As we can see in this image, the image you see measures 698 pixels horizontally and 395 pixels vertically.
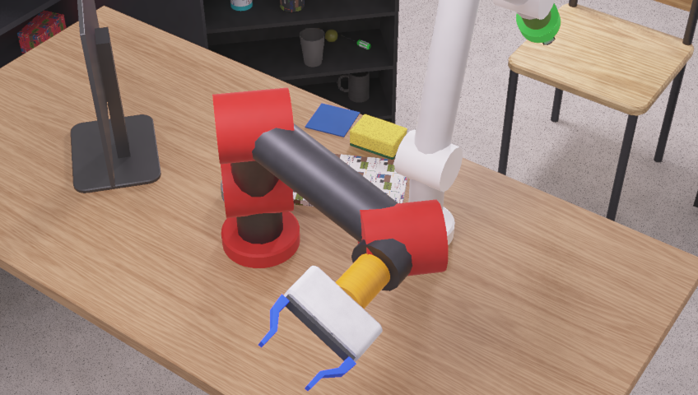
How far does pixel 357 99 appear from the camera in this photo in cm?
339.7

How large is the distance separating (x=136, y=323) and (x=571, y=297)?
751mm

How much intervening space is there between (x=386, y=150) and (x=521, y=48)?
47.56 inches

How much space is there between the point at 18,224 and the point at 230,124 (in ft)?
1.995

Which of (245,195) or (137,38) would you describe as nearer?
(245,195)

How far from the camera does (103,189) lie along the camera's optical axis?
6.710 feet

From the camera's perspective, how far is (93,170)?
2.079m

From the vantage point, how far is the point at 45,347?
290.7 cm

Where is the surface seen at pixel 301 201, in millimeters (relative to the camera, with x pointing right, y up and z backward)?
(-90, -7, -2008)

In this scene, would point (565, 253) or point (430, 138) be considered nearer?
point (430, 138)

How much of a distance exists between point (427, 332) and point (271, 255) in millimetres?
311

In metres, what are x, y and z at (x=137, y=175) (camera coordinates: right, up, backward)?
(-0.415, 0.043, -2.067)

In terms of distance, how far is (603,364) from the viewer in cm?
172.4

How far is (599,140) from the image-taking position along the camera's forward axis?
3.579 m

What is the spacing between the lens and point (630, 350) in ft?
5.731

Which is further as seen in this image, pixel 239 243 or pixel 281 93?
pixel 239 243

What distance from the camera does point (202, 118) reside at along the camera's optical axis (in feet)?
7.287
